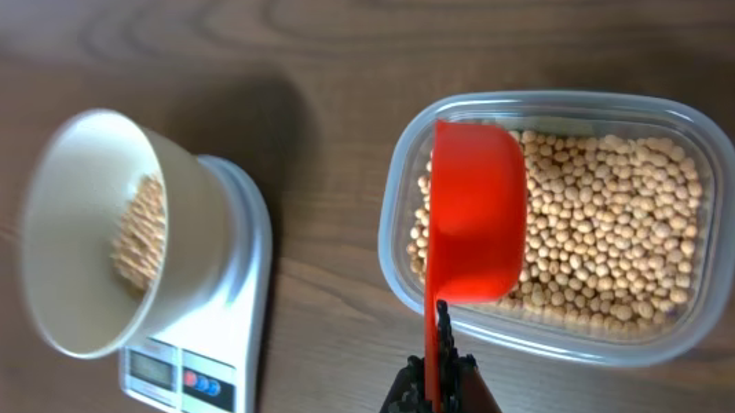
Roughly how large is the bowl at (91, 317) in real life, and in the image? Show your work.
Physical size ~ 16.1 cm
Edges: (75, 355), (162, 137)
Size in pixels = sqrt((162 - 75)**2 + (355 - 137)**2) = 235 px
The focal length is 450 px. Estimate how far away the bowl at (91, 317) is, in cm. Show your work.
Depth = focal length * physical size / size in pixels = 450 * 16.1 / 235 = 30.8 cm
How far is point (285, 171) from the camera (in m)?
0.364
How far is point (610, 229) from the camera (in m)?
0.220
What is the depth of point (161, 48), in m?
0.446
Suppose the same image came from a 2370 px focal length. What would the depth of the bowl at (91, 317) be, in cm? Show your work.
Depth = focal length * physical size / size in pixels = 2370 * 16.1 / 235 = 162.4 cm
